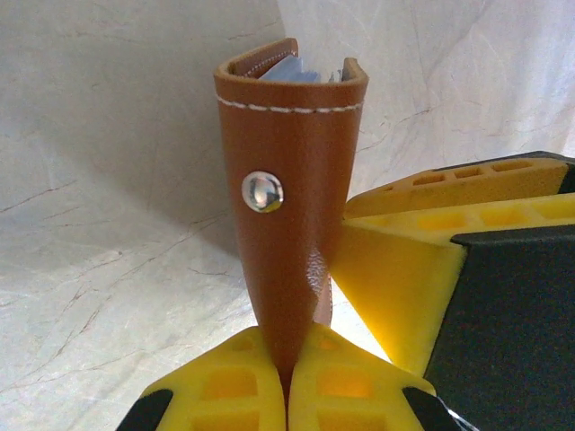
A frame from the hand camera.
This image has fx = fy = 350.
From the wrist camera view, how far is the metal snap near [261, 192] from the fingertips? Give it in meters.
0.053
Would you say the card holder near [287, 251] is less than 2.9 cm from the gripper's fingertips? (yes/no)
No.
